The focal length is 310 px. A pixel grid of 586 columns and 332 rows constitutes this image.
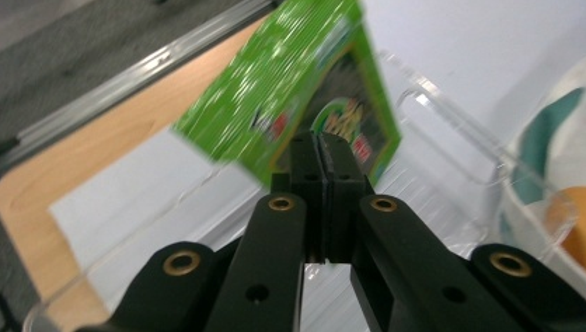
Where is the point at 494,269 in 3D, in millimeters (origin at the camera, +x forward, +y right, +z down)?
(59, 40, 20)

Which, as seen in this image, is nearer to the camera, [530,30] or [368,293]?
[368,293]

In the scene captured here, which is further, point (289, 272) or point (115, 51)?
point (115, 51)

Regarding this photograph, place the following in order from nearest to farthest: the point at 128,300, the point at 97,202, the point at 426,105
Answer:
the point at 128,300
the point at 97,202
the point at 426,105

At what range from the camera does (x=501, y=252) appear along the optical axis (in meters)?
0.06

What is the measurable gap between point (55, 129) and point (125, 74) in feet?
0.96

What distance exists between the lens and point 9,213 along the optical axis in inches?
10.26

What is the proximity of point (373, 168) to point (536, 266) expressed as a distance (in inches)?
6.22

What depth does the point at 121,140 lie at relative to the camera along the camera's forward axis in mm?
290

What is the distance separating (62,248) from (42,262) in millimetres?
16

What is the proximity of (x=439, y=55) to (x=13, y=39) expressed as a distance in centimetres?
147.7

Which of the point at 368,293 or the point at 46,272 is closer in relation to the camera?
the point at 368,293

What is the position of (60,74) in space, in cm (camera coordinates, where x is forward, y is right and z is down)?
(108.6, -83.2, -32.7)

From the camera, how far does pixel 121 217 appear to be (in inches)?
9.48

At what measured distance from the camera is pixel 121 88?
42.02 inches

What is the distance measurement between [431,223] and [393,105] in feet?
0.36

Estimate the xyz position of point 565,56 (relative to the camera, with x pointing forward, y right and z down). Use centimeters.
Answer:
(30.8, 27.9, -11.2)

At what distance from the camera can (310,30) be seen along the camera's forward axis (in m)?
0.14

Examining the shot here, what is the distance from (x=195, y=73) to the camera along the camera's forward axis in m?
0.32

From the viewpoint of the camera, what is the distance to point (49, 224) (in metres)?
0.26

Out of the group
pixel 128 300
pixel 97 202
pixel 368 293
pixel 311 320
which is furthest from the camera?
pixel 97 202

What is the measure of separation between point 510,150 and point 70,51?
4.562ft

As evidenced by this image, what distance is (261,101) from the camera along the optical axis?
0.438 feet
